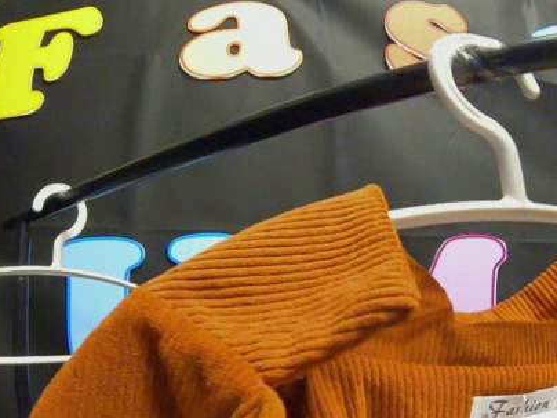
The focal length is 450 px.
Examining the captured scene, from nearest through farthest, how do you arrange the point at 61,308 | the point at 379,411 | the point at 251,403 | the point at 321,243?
the point at 251,403 → the point at 321,243 → the point at 379,411 → the point at 61,308

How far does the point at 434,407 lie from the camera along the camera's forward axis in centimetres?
16.7

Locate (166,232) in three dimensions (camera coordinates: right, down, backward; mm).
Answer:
(-184, 42, -705)

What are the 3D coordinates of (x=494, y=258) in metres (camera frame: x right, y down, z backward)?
(0.360, 0.082, -0.667)

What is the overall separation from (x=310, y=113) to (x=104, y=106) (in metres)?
0.663

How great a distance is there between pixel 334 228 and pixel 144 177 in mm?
221

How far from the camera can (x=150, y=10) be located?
0.859m

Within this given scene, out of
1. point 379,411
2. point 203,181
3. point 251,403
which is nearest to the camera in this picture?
point 251,403

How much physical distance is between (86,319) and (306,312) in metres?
0.620

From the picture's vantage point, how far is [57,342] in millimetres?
622

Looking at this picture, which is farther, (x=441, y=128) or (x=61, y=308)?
(x=441, y=128)

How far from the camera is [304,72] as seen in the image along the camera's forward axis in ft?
2.678

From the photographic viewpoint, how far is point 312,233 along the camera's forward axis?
14.1 cm

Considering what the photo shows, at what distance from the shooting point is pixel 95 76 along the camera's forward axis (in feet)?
2.613

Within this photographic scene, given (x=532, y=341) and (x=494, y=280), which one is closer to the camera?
(x=532, y=341)

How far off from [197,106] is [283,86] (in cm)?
16.5

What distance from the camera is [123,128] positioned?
30.03 inches

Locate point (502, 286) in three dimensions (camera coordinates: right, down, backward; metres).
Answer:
(0.377, 0.132, -0.658)

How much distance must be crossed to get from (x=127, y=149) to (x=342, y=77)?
16.88 inches

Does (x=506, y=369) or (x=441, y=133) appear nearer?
(x=506, y=369)

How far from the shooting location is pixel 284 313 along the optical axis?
0.412 feet

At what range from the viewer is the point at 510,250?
675 millimetres

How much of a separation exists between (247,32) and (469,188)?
21.58 inches
